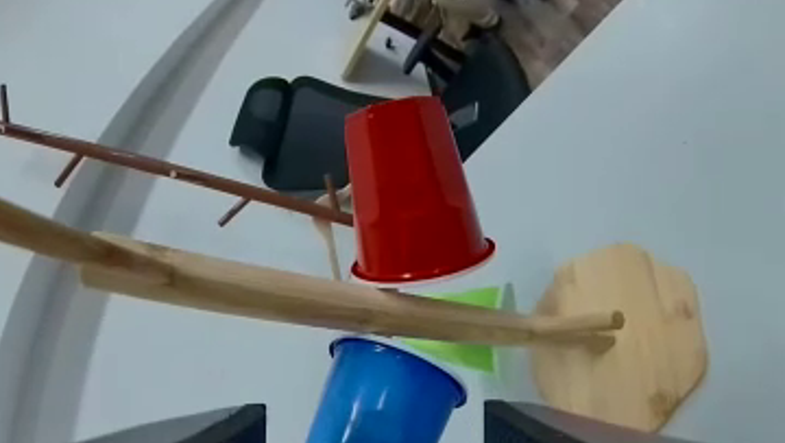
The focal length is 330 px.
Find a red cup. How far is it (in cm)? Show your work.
Position in the image: (415, 212)
Endpoints: (397, 101), (427, 280)
Span in pixels = sqrt((427 - 397)**2 + (280 - 101)**2) = 181 px
True span ~ 7.5 cm
Depth = focal length * true span / span in pixels = 330 * 7.5 / 181 = 13.7 cm
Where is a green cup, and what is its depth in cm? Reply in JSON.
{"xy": [463, 354], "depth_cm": 21.0}
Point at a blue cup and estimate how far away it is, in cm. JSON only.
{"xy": [387, 406], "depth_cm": 11.3}
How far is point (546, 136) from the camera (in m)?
0.341
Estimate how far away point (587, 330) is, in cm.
19.3
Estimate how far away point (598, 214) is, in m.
0.267
